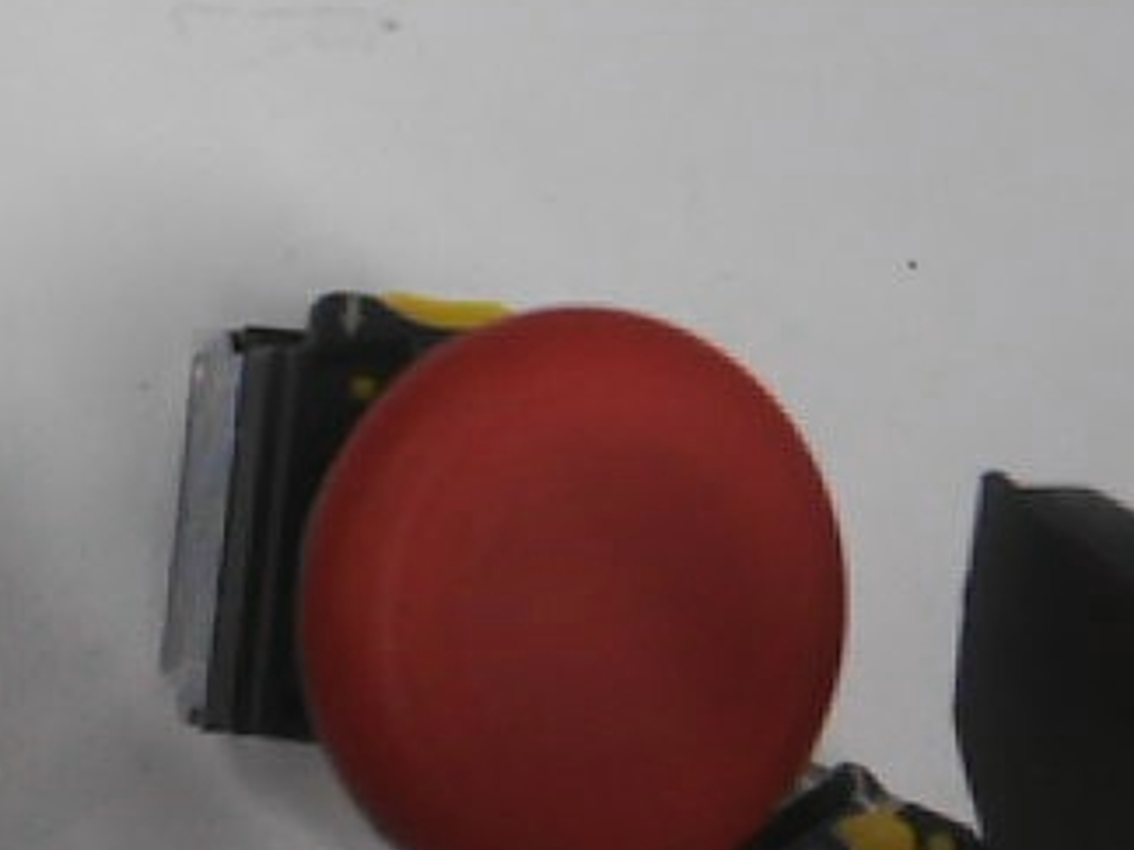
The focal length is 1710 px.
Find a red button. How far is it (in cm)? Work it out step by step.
Position in the image: (579, 557)
Endpoints: (302, 608), (845, 608)
Size in pixels = 845 - 302 = 543 px
Real size ≈ 3.8 cm
Distance from the camera = focal length · real size / size in pixels = 1710 · 3.8 / 543 = 12.0 cm
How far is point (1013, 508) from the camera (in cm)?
11.3
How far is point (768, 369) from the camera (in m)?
0.204
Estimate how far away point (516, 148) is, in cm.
19.6
